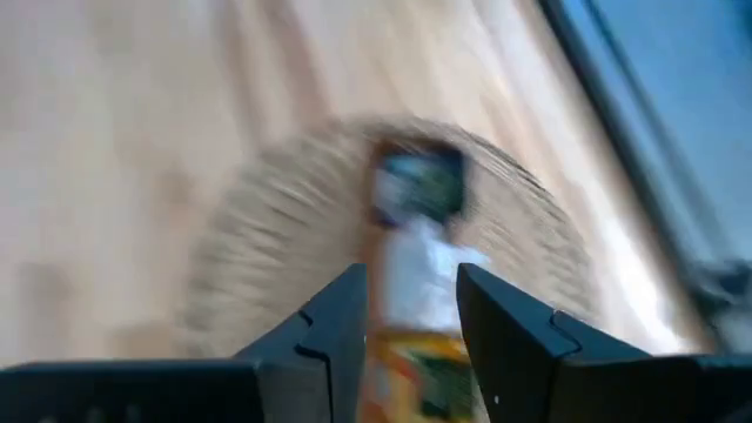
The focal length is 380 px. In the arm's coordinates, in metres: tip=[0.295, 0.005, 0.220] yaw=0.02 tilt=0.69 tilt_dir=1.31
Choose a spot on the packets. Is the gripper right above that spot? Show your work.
Packets: at (418, 276)
Where the gripper would land: (334, 311)
Gap right in the picture: about 0.051 m
Gap up in the picture: about 0.022 m
Picture right, in the arm's axes = (cos(yaw), sin(yaw)) = (cos(0.02), sin(0.02)) = (1.000, 0.020)
Picture up, in the arm's axes = (-sin(yaw), cos(yaw)) = (-0.020, 1.000)
Move = gap right * picture right + gap up * picture up = 0.051 * (1.000, 0.020) + 0.022 * (-0.020, 1.000) = (0.051, 0.023) m
Target = tip + move = (0.295, 0.005) + (0.051, 0.023) = (0.346, 0.028) m
Length of the move = sqrt(0.051^2 + 0.023^2) = 0.056 m
Lined up (within 0.02 m)? 0.056 >= 0.02, so no
